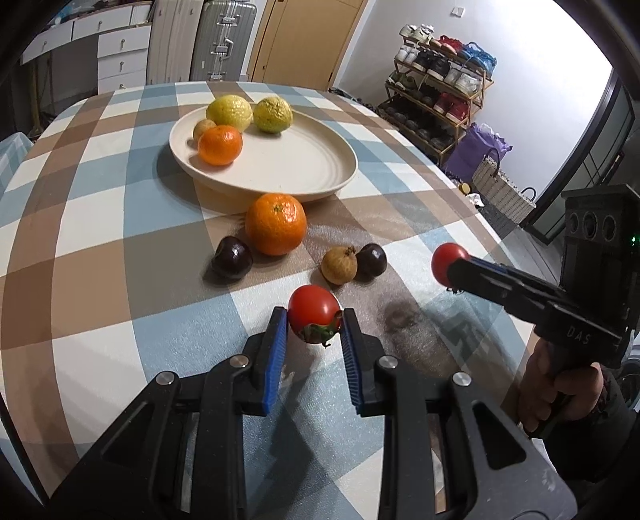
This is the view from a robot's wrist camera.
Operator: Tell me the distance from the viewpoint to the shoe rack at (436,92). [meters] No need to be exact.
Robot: 1.28 m
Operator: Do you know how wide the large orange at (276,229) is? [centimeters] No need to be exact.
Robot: 4 cm
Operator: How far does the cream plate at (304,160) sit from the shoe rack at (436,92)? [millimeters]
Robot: 1652 mm
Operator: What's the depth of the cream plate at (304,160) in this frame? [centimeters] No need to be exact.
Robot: 26 cm
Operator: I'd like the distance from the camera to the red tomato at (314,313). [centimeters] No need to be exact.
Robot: 11 cm
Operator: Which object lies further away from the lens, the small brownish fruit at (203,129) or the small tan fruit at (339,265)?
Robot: the small brownish fruit
